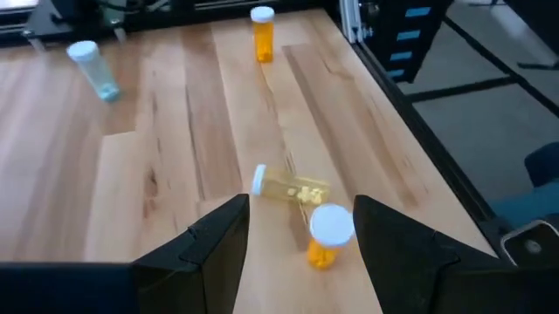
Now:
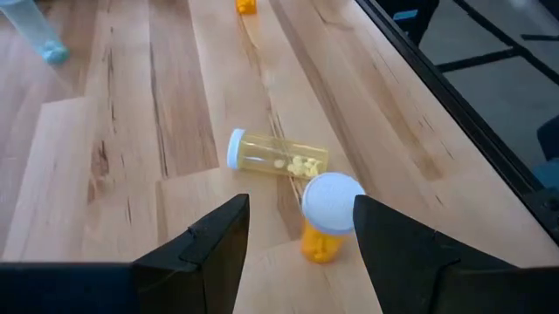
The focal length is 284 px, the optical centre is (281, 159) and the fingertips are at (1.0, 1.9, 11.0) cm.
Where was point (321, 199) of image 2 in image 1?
[323, 222]
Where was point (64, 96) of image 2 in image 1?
[119, 130]
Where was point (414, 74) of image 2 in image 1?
[401, 120]
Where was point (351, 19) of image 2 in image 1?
[351, 70]
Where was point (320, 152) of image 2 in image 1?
[323, 185]
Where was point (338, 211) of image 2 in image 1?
[335, 231]
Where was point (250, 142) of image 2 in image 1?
[269, 175]
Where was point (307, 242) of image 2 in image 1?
[312, 253]
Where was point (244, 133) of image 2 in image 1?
[265, 168]
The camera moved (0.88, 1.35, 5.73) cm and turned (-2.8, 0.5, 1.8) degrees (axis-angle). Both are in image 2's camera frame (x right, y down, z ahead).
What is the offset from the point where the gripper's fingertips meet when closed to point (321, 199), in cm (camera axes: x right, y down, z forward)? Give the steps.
In image 1: (323, 222)
Lens distortion: small
With the camera's turn undone = (323, 222) rotated by (2.8, -0.5, -1.8) degrees = (322, 206)
Parallax in y = 206 - 199 = 7 px, too small to triangulate
Depth ≈ 11.6 cm
Right of the camera = (x - centre x) · depth / focal length = (321 - 281) · 11.6 / 284 = 1.6 cm
Down from the camera = (y - centre y) · depth / focal length = (199 - 159) · 11.6 / 284 = 1.6 cm
Offset = (right, down, depth) - fingertips = (1.6, 1.6, 11.6) - (1.0, 1.9, 11.0) = (0.6, -0.3, 0.6) cm
If I closed now, would that point be between the fingertips? maybe
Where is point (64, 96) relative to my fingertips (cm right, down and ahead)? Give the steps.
In image 1: (119, 130)
Lens distortion: small
With the camera's turn undone = (119, 130) rotated by (2.8, -0.5, -1.8) degrees = (114, 121)
Parallax in x = 114 - 64 = 50 px
Pixels from centre = 114 - 281 = -167 px
Depth = (focal length · move right - pixels from centre · move ahead) / parallax = (284 · 0.88 - (-167) · 5.73) / 50 = (249.92 - (-956.91)) / 50 = 1206.83 / 50 = 24.1 cm
Right of the camera ≈ -18.7 cm
Down from the camera ≈ -5.5 cm
Offset = (right, down, depth) - fingertips = (-18.7, -5.5, 24.1) - (1.0, 1.9, 11.0) = (-19.7, -7.4, 13.1) cm
If I closed now, would that point be between the fingertips? no
